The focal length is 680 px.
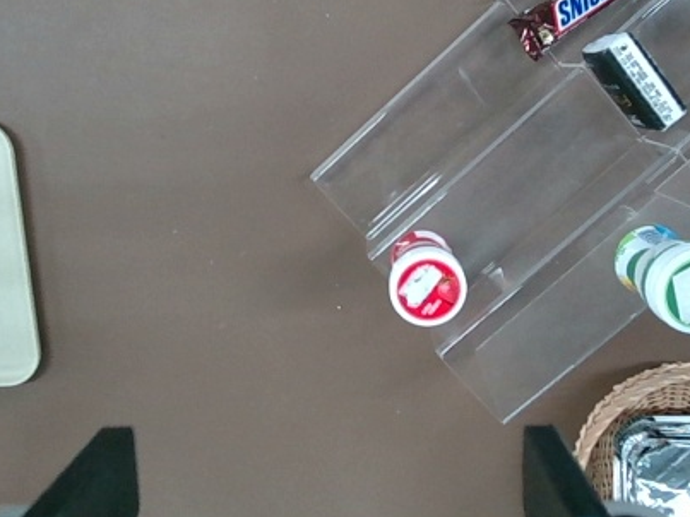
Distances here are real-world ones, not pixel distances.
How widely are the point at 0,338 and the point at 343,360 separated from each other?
0.323 m

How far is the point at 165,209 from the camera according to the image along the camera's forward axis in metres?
0.627

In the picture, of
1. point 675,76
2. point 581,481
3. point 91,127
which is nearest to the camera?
point 581,481

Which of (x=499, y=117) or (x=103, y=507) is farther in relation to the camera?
(x=499, y=117)

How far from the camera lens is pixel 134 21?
23.10 inches

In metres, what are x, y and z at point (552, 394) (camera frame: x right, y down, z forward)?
(0.197, 0.129, 0.652)

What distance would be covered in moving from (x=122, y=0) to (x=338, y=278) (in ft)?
1.013

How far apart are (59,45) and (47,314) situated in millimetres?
249

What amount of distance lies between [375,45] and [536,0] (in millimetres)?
142

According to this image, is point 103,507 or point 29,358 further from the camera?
point 29,358

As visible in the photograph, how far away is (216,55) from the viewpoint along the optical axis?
0.589 meters

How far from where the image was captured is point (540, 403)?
2.165ft

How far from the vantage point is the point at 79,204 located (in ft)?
2.074

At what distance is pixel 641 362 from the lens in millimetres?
641

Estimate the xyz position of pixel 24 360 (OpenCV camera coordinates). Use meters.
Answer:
(-0.302, 0.095, 0.672)

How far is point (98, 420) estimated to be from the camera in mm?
706

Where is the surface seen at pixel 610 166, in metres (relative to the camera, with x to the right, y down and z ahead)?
(0.238, -0.082, 0.594)

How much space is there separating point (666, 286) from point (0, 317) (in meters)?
0.579

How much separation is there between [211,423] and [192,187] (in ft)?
0.753

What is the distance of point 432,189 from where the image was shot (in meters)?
0.606

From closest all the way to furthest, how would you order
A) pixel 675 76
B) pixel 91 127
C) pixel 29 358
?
pixel 675 76 → pixel 91 127 → pixel 29 358

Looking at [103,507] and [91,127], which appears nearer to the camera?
[103,507]

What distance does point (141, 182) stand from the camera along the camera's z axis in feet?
2.043
